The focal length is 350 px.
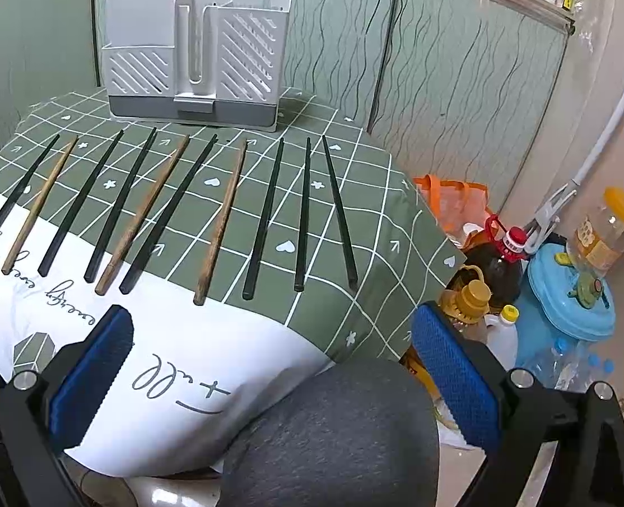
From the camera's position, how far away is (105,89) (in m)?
0.47

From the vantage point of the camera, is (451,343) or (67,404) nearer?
(67,404)

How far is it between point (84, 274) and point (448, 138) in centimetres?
83.0

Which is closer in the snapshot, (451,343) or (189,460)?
(451,343)

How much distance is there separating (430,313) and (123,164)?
13.84 inches

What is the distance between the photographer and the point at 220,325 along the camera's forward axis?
22.7 cm

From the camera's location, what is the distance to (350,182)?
1.217 ft

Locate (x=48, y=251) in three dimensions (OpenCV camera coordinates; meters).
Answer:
(-0.219, 0.005, 0.228)

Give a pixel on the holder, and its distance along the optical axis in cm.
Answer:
(195, 64), 36.0 cm

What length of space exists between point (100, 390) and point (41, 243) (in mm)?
242

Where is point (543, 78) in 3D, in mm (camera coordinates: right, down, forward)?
(585, -394, 618)

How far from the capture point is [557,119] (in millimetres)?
619

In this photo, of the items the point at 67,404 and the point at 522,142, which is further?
the point at 522,142

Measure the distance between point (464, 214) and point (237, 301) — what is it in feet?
2.27

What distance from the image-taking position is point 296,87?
80.8cm

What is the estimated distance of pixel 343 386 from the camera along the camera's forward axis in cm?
23.3

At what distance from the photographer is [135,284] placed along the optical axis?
0.773ft

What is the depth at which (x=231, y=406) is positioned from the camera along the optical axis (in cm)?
20.9
